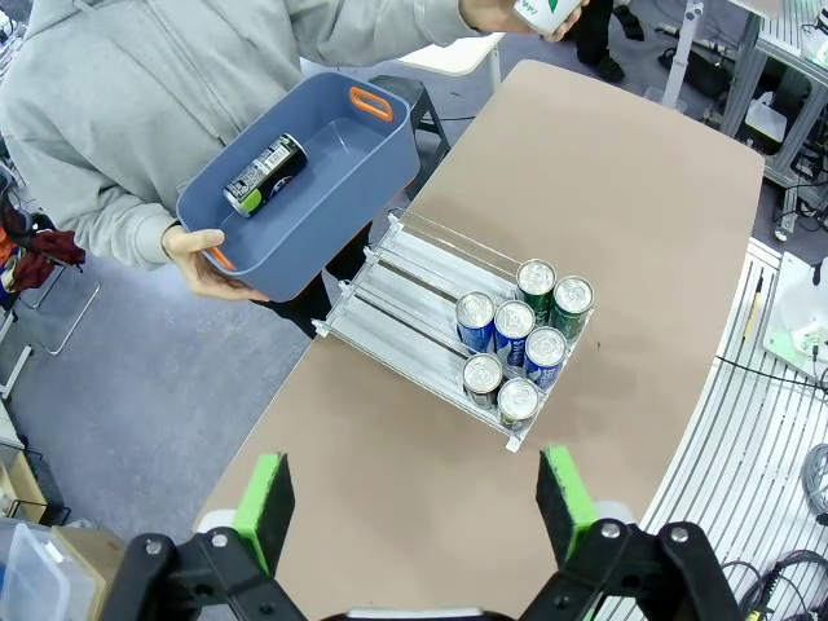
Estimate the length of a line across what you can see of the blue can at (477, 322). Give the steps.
Real size ≈ 4.6 cm
Edges: (456, 321), (493, 323)
Size in pixels = sqrt((493 - 456)^2 + (323 - 321)^2) = 37 px
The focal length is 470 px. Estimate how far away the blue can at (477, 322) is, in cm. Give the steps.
Distance from the camera = focal length * real size / size in pixels = 470 * 4.6 / 37 = 58.4 cm
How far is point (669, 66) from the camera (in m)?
1.987
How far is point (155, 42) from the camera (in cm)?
45.2
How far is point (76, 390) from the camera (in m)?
1.890
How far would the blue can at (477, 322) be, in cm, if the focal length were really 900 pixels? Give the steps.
Distance from the camera = focal length * real size / size in pixels = 900 * 4.6 / 37 = 111.9 cm
